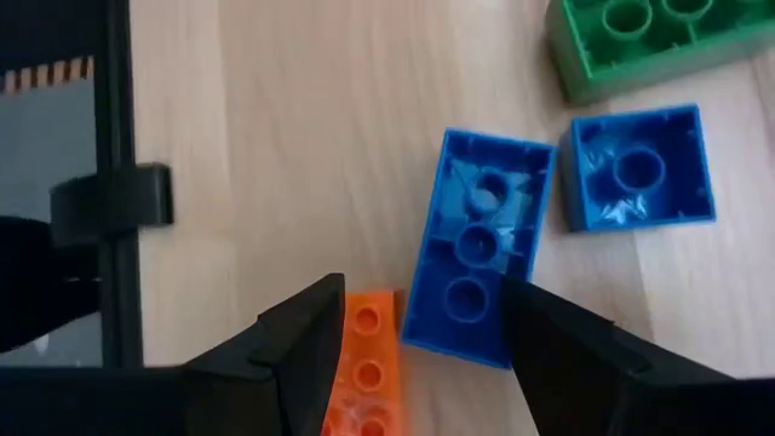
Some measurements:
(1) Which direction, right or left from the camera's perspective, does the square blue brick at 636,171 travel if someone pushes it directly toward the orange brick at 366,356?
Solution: left
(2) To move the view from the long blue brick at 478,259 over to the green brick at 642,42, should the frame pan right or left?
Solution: right
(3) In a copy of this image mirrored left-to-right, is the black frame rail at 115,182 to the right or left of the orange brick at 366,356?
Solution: right
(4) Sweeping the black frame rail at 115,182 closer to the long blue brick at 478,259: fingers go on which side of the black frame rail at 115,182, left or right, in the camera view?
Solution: left
